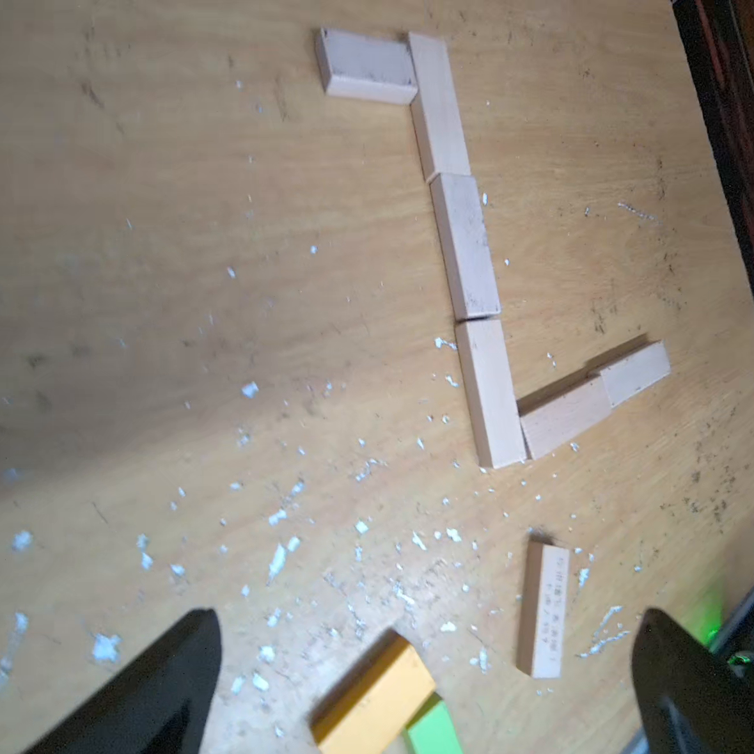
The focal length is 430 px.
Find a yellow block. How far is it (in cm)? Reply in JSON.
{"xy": [383, 699], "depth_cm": 21.8}
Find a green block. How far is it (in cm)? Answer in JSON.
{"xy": [433, 744], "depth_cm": 23.1}
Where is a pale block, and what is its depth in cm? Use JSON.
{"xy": [481, 334], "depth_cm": 28.1}
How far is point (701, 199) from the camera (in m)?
0.471
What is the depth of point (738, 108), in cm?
49.7
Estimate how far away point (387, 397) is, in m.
0.256
